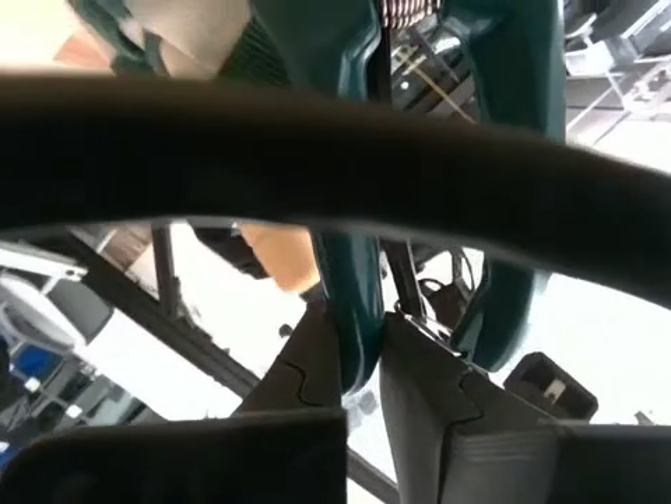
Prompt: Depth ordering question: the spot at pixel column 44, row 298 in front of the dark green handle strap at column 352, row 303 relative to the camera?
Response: no

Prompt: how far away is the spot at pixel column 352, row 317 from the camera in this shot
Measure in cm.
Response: 9.0 centimeters

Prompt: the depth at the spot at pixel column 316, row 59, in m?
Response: 0.082 meters

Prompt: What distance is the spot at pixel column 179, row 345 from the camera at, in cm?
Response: 64.6 centimeters

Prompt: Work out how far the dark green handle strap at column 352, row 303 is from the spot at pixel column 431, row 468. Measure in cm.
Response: 3.4 centimeters

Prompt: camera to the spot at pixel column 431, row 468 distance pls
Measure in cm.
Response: 6.6 centimeters

